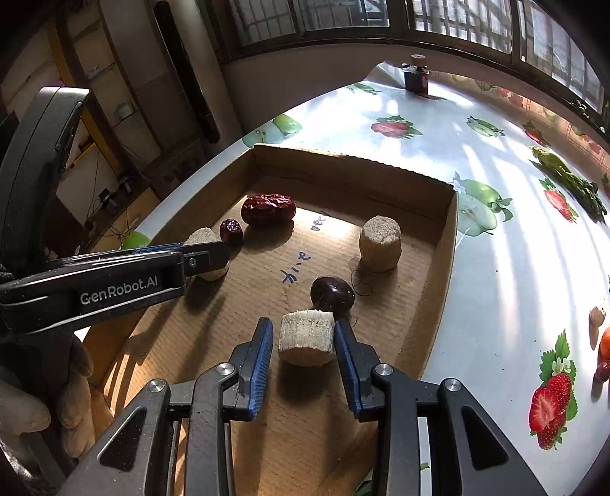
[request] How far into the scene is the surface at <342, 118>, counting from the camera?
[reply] 310 mm
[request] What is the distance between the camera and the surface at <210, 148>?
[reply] 1595 mm
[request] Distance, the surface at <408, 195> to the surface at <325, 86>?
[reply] 1356 mm
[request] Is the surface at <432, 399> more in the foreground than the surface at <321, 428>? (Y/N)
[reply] Y
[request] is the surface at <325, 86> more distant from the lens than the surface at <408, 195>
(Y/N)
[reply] Y
